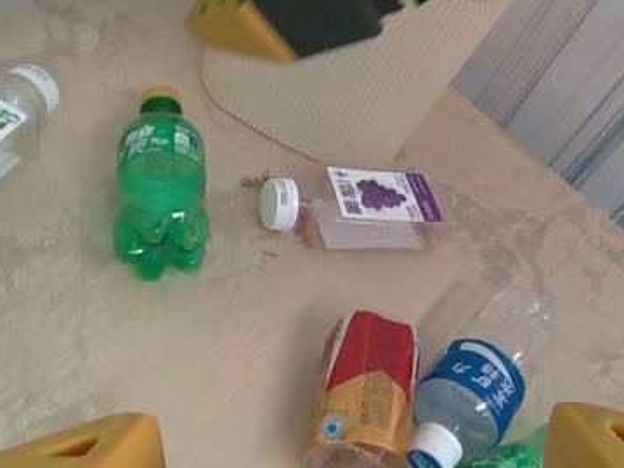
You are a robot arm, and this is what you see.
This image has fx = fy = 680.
Relative to the camera, the surface at x=184, y=321 sits at a depth of 457 mm.
From the camera, the surface at x=373, y=196 is more distant than the surface at x=66, y=252 by 78 mm.
A string stretched from the surface at x=184, y=321 to the surface at x=229, y=316 would measure 32 mm.
The distance from the surface at x=311, y=111 to the surface at x=25, y=238 is 239 mm.
The actual distance between the surface at x=66, y=252 and the surface at x=553, y=26 is close to 569 mm.
The distance from the camera to the surface at x=311, y=111 exceeds that to the surface at x=25, y=238 by 106 mm.
